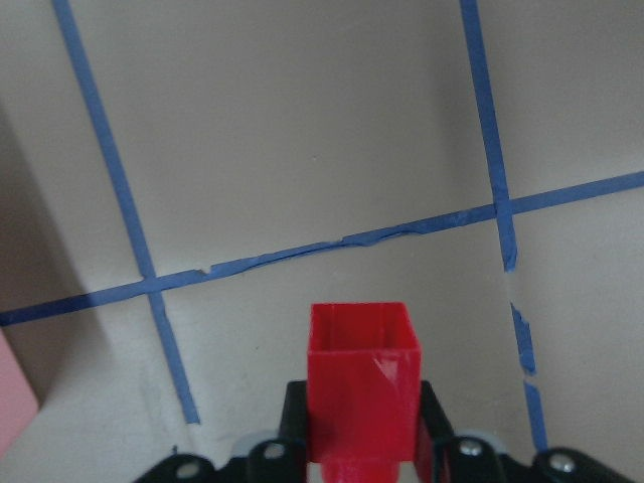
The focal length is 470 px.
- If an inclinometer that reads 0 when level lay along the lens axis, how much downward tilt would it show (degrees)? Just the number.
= 79
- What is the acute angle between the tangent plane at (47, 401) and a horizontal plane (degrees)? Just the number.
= 0
